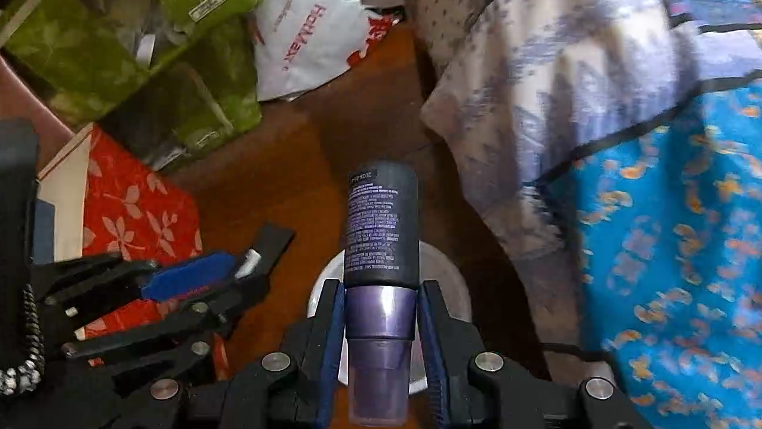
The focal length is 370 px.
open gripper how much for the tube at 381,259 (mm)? 22 millimeters
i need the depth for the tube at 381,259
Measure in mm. 111 millimeters
